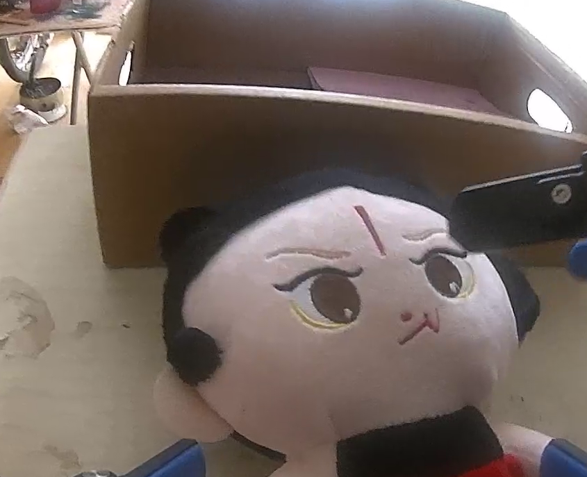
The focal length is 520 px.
Pixel (87,206) has a depth from the camera of 382 mm.
The distance between the lens and pixel (575,430) is 301 mm.
In this image, the depth of pixel (103,187) is roughly 311 mm.
Seen from the camera, of pixel (101,10) and pixel (2,311) the further one is pixel (101,10).
The range from the camera to pixel (511,133) is 323 mm.
